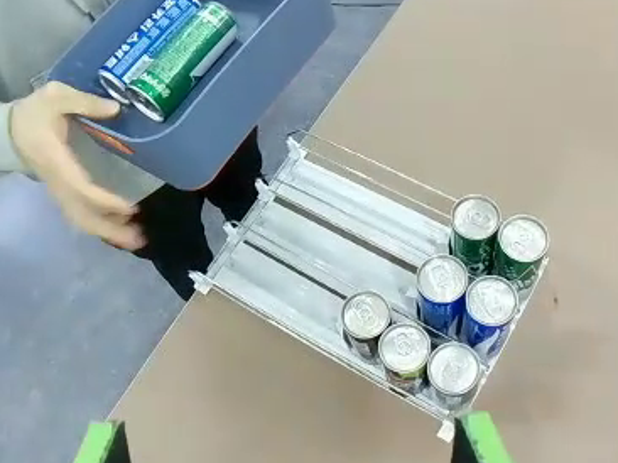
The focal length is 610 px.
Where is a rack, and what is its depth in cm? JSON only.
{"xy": [341, 225], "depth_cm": 78.4}
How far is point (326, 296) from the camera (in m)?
0.75
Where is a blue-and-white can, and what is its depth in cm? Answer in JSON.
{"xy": [490, 294], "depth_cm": 56.6}
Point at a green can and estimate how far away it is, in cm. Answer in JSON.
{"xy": [186, 56], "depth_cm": 58.3}
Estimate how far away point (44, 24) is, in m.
0.60
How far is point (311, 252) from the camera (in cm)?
77.6
